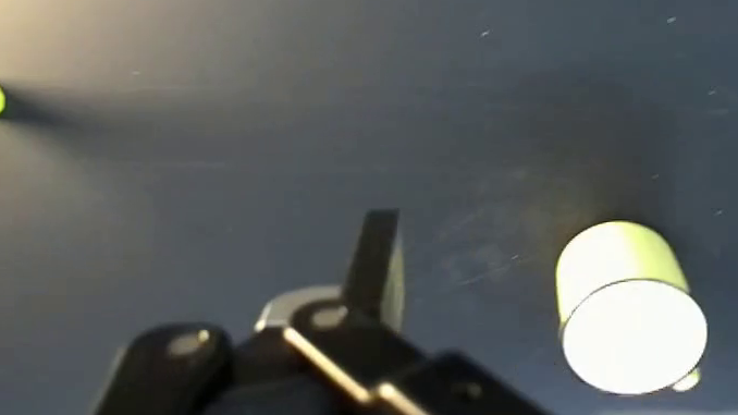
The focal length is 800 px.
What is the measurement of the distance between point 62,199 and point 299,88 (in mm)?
204

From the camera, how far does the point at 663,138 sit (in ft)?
1.75

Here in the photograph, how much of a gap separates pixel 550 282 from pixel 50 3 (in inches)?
15.73

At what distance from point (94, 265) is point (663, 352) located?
16.81 inches

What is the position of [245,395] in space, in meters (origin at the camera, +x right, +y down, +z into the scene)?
(-0.017, 0.026, 0.116)

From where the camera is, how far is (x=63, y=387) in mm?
718

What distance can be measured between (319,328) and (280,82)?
0.45 m

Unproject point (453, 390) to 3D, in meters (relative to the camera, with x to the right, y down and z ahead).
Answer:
(0.010, 0.021, 0.094)

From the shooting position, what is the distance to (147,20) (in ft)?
1.79

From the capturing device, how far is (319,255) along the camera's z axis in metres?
0.62

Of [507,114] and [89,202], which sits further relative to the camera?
[89,202]

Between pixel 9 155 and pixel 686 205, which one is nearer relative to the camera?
pixel 686 205

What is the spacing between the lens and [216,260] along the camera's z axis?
2.076 feet

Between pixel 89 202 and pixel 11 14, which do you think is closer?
pixel 11 14

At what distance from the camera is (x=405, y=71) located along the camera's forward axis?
537mm

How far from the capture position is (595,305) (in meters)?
0.50

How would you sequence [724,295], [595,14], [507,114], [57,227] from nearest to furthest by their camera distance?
[595,14]
[507,114]
[724,295]
[57,227]

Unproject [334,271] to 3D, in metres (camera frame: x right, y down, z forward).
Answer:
(-0.025, 0.049, 0.624)

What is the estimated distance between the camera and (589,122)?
536 millimetres

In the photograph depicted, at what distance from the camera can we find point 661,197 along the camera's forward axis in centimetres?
55.5

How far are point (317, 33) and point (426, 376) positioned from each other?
45.9cm

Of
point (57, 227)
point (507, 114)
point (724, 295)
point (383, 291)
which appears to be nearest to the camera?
point (383, 291)

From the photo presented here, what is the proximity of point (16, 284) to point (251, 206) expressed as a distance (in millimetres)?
206
